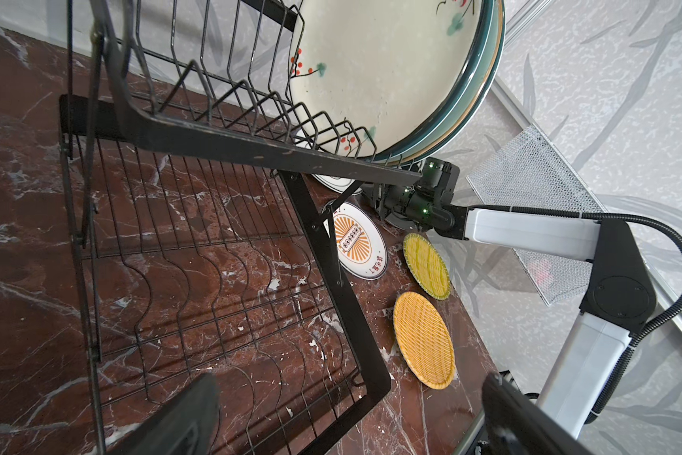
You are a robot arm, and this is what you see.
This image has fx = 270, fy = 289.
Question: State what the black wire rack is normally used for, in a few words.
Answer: Holding and drying dishes

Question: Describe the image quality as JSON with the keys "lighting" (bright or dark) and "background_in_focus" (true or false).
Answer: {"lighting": "bright", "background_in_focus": true}

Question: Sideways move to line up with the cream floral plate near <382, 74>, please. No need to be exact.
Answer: right by 31 mm

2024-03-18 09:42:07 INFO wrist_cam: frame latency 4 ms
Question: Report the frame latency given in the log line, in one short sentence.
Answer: The frame latency is 4 ms.

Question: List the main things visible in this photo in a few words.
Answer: Dish rack, plates, woven mats, robot arm, marbled surface

